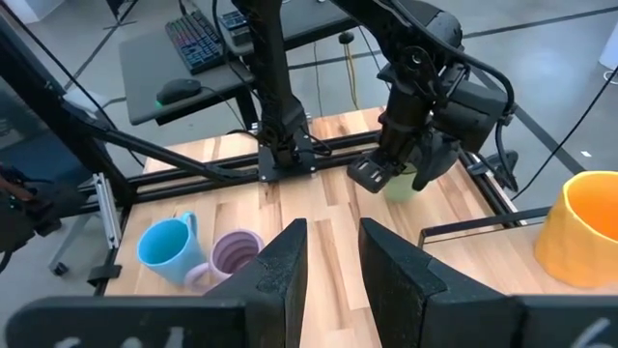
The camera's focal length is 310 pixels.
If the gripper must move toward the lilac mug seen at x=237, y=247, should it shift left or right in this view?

left

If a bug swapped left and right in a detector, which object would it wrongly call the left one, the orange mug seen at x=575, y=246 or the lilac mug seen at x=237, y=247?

the orange mug

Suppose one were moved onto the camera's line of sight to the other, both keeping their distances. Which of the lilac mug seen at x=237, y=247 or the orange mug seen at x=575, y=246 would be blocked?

the lilac mug

